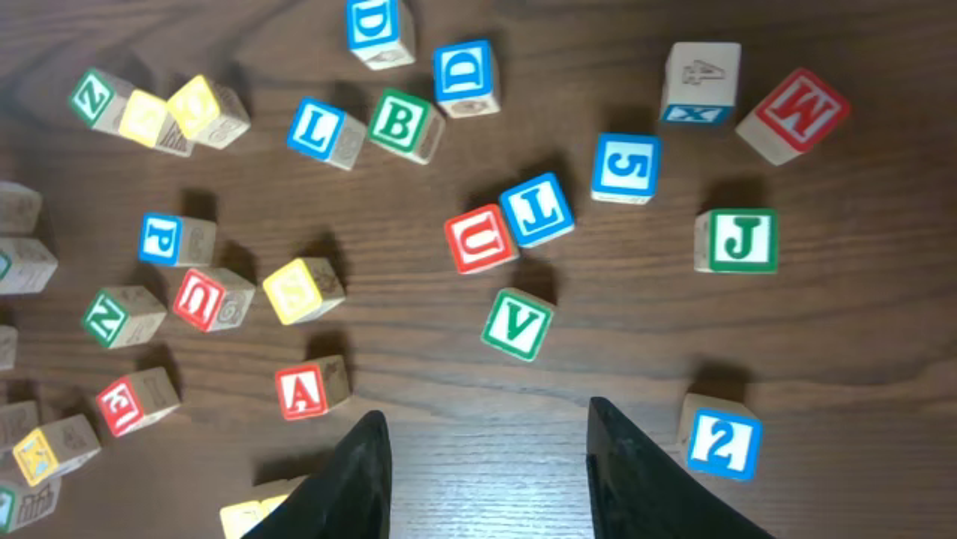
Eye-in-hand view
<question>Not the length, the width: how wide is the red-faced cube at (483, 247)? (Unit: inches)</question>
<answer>1.3 inches</answer>
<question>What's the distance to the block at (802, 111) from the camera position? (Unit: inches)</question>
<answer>8.7 inches</answer>
